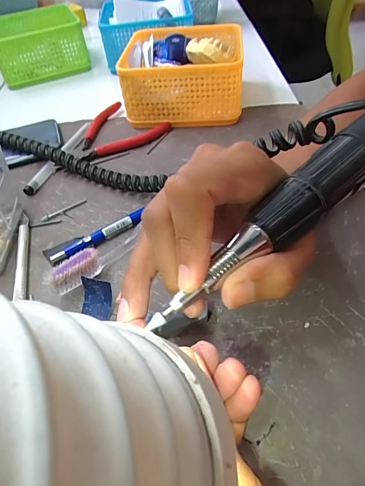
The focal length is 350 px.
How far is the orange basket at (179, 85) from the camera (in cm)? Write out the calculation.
Edge pixels: (116, 73), (242, 73)
Physical span ≈ 14.8 cm
Span in pixels = 242 - 116 = 126 px
Distance = focal length · physical span / span in pixels = 350 · 14.8 / 126 = 41.1 cm
